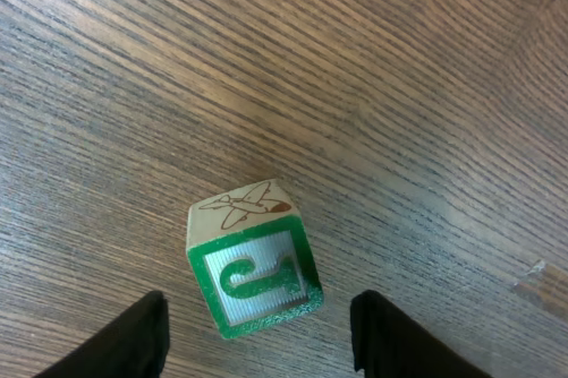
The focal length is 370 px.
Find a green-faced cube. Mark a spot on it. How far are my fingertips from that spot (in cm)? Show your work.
Where the fingertips would meet: at (262, 311), depth ≈ 9.5 cm
Green-faced cube: at (248, 248), depth ≈ 9.0 cm
Ahead = object depth - fingertip depth = 9.0 - 9.5 = -0.5 cm
Right of the fingertips ≈ -0.3 cm
Down from the fingertips ≈ -1.7 cm
Total distance = sqrt(ahead^2 + right^2 + down^2) = sqrt((-0.5)^2 + (-0.3)^2 + (-1.7)^2) = 1.8 cm
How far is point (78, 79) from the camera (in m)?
0.102
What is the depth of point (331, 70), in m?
0.112
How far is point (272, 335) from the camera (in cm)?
13.7
